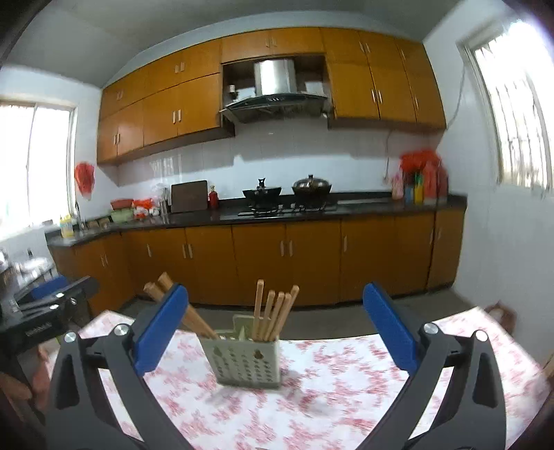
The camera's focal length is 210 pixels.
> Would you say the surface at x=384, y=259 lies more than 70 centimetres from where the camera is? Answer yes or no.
yes
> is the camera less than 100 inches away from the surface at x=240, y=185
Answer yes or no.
yes
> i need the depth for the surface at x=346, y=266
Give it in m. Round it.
1.47 metres
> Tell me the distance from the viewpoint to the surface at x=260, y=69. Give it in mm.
1458 millimetres
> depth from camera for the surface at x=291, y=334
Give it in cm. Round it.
132 centimetres
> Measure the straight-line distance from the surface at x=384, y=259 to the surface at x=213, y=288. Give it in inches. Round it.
53 inches
